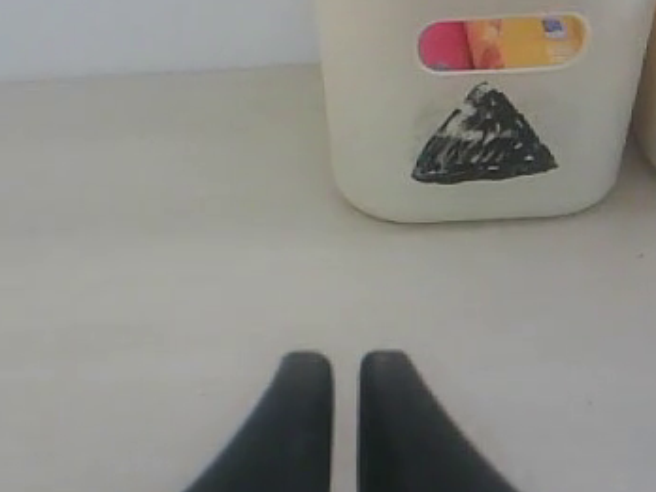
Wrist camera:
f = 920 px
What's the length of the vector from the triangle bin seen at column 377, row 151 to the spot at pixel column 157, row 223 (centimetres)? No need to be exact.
14 centimetres.

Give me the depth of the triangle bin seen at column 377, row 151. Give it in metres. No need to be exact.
0.48 metres.

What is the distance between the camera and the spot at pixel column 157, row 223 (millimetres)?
530 millimetres.

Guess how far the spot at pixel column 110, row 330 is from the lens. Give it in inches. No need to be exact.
18 inches.

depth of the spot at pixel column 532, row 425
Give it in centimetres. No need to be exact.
38 centimetres.

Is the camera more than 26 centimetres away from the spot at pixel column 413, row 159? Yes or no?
Yes.

